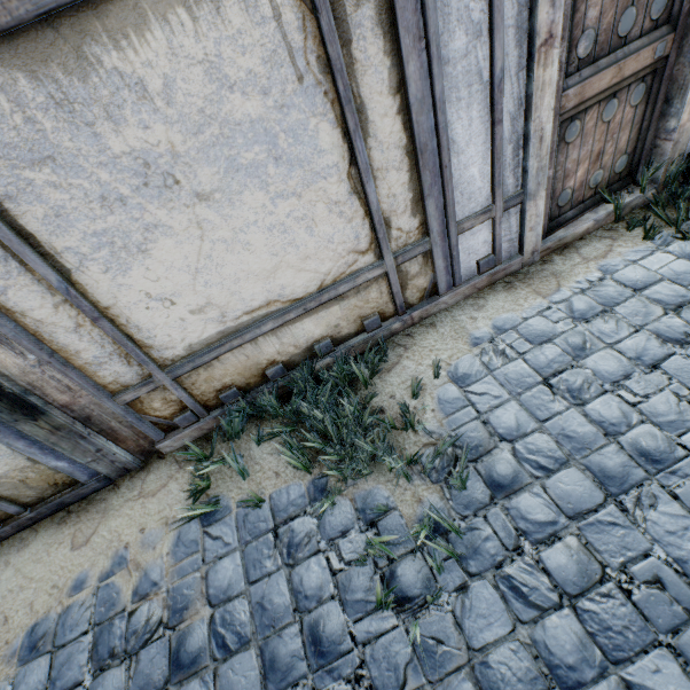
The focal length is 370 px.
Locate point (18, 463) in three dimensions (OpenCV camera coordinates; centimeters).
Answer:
(-225, 82, 256)

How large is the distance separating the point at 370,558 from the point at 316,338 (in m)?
1.55

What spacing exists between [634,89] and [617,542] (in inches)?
120

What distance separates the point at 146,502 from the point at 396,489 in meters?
1.88

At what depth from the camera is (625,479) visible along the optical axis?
6.28ft

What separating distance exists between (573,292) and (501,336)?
27.0 inches

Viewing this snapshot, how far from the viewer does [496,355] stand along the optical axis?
2660 millimetres

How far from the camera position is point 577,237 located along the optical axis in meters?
3.17

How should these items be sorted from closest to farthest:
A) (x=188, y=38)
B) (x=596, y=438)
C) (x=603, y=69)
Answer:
(x=188, y=38) < (x=596, y=438) < (x=603, y=69)

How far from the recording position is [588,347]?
2481mm

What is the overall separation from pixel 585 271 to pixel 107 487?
13.8 feet

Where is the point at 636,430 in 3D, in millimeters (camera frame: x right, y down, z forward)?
(1658, 485, 2054)

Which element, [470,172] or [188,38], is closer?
[188,38]

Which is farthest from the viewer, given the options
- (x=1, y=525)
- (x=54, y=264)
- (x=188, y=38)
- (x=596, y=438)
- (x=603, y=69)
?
(x=1, y=525)

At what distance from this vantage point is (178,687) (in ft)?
6.29

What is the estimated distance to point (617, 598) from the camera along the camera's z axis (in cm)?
163

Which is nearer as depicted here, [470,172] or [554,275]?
[470,172]

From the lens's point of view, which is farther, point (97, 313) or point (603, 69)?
point (603, 69)

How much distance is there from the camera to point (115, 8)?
1.46m

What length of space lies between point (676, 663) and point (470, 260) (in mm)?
2500

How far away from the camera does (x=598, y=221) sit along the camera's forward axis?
3.14 metres

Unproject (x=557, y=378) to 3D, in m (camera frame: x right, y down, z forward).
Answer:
(1.41, 0.22, 2.40)

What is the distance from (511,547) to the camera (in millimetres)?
1872
